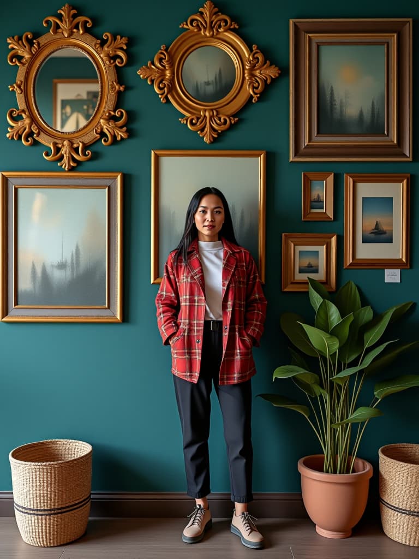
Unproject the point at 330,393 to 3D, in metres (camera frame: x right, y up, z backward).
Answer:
(0.61, -0.58, -2.48)

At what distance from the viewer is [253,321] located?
7.57 feet

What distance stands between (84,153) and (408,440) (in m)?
2.24

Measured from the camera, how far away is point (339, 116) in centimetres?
253

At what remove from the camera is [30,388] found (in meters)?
2.56

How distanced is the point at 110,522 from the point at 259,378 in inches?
40.6

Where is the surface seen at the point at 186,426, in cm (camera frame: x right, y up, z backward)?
(-11, -69, -231)

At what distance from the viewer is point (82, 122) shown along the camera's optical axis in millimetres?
2527

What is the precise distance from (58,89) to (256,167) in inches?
43.0

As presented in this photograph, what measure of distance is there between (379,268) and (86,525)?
6.28 feet

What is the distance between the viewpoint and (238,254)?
7.75 ft

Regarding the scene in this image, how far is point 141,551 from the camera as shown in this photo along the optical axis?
85.1 inches

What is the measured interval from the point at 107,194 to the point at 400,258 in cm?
155

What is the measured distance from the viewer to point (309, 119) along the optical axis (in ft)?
8.24

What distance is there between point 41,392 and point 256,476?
120 centimetres

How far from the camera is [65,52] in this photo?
251 cm

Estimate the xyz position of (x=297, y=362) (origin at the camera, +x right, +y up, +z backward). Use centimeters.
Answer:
(42, -40, -238)

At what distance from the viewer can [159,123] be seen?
2531 millimetres
